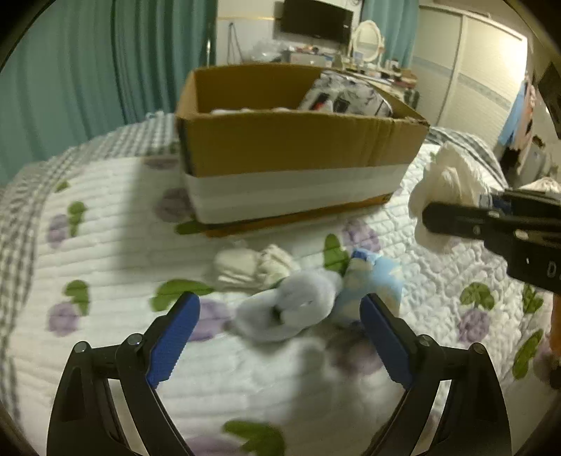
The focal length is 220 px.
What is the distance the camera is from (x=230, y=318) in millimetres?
142

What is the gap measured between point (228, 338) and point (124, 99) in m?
1.894

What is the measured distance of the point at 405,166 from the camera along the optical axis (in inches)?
7.18

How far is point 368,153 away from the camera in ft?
0.514

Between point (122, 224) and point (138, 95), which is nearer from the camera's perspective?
point (122, 224)

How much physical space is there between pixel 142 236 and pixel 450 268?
1.082 feet

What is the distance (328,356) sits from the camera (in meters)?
0.130

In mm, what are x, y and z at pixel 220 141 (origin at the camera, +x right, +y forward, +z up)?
(-36, 118, 57)

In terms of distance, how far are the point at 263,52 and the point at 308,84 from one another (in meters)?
1.548

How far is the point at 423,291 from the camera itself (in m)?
0.175

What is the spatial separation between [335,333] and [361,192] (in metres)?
0.134

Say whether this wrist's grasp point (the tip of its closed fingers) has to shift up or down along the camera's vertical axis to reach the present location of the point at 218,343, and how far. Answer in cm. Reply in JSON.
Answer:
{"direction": "down", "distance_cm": 3.9}

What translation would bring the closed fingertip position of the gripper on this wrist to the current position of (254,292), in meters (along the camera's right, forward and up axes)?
(-0.018, 0.027, -0.008)

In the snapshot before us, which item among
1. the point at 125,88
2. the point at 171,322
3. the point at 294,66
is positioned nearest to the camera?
the point at 171,322

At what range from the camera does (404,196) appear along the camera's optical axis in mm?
239

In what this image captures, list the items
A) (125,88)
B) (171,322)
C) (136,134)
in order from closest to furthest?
(171,322), (136,134), (125,88)

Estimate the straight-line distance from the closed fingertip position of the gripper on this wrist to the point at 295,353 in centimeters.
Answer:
4.7

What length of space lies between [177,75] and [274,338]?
1.954m

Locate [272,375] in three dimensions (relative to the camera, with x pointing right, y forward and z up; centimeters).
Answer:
(-0.5, 12.0, -9.2)

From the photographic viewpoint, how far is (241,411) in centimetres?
10.1

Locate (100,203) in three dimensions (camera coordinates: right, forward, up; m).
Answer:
(-0.202, 0.178, 0.036)

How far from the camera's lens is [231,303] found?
0.150 metres

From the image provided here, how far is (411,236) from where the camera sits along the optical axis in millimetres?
210

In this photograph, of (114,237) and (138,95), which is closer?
(114,237)

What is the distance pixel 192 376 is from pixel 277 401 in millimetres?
57

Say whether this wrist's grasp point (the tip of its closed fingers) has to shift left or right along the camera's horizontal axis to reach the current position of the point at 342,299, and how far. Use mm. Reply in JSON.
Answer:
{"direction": "right", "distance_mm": 44}

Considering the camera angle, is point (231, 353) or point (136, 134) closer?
point (231, 353)
